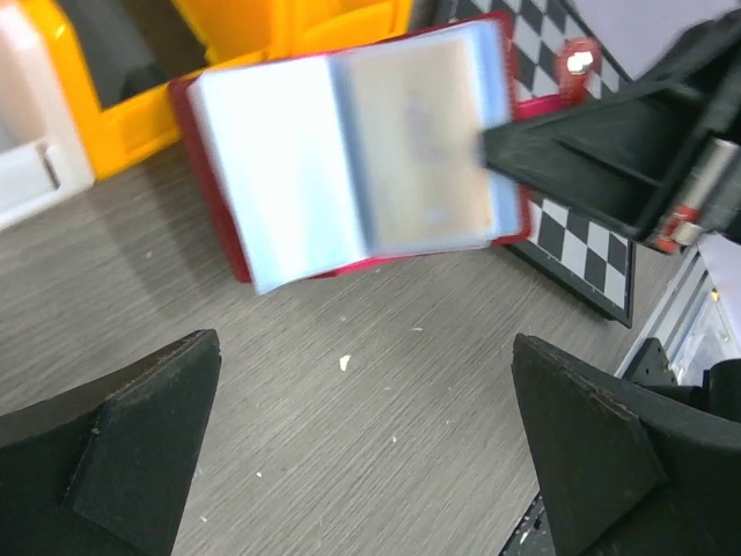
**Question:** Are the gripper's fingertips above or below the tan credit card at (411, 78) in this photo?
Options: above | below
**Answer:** below

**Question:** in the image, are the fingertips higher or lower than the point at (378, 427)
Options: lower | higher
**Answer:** higher

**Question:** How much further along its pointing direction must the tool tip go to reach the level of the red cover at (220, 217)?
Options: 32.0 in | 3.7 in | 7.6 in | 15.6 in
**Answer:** 3.7 in

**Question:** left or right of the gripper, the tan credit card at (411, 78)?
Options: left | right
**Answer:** right

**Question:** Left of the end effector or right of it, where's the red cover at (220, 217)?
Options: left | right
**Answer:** left

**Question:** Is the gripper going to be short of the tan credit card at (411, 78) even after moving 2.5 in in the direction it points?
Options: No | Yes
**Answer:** Yes

